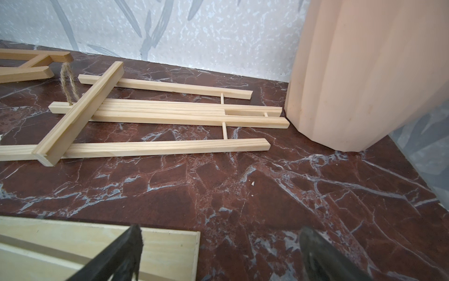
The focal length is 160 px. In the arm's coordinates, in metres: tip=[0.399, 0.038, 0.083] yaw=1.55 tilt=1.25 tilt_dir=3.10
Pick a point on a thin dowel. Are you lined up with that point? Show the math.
Thin dowel: pixel (223, 124)
Spot straight below the gripper: (215, 259)
Offset right in the image ≈ 0.009 m
Offset up in the image ≈ 0.170 m
Image right, in the arm's axes = (cos(yaw), sin(yaw)) = (cos(1.55), sin(1.55)) = (0.021, 1.000)
Image up, in the arm's axes = (-sin(yaw), cos(yaw)) = (-1.000, 0.021)
Move = offset right × image right + offset up × image up = 0.009 × (0.021, 1.000) + 0.170 × (-1.000, 0.021) = (-0.170, 0.013) m
Goal = tip + move = (0.399, 0.038) + (-0.170, 0.013) = (0.229, 0.051) m
Distance to move = √((-0.170)² + 0.013²) = 0.170 m
Lined up (within 0.02 m)? 0.170 ≥ 0.02, so no
